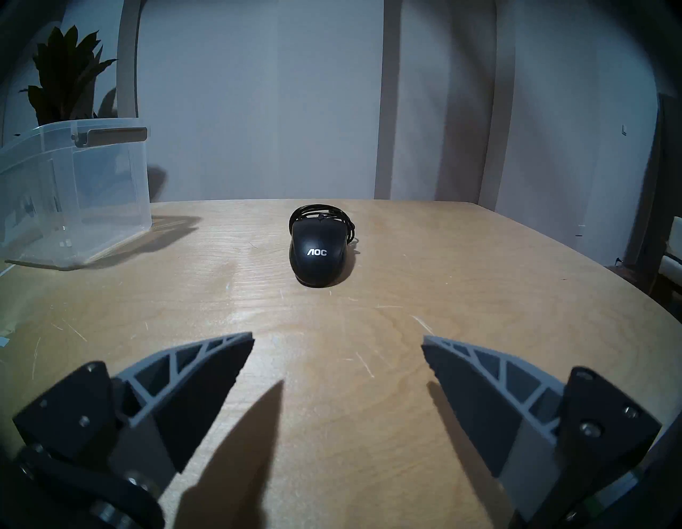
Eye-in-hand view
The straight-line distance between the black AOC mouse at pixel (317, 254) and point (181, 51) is one hundred sixty-two centimetres.
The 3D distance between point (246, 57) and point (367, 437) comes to one hundred sixty-four centimetres.
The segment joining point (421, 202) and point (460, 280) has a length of thirty-seven centimetres.
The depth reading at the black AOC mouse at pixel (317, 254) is twenty-three centimetres.
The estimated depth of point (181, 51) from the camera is one hundred twelve centimetres.
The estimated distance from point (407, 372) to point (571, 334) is fourteen centimetres.
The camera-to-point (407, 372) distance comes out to fifteen centimetres.
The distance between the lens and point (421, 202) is fifty-eight centimetres.
